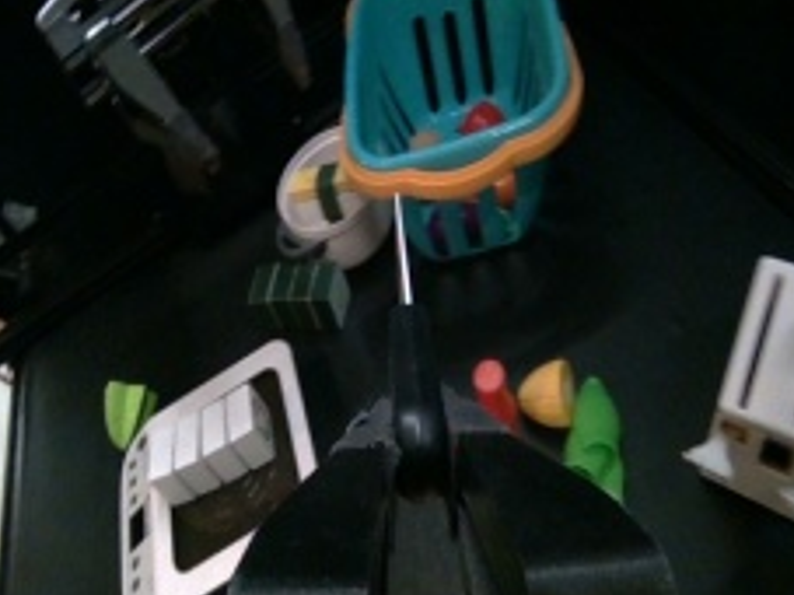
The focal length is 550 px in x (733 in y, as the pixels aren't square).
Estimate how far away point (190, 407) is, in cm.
50.3
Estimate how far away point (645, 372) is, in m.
0.42
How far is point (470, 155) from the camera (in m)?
0.40
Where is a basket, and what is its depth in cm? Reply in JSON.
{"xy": [463, 22], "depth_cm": 57.2}
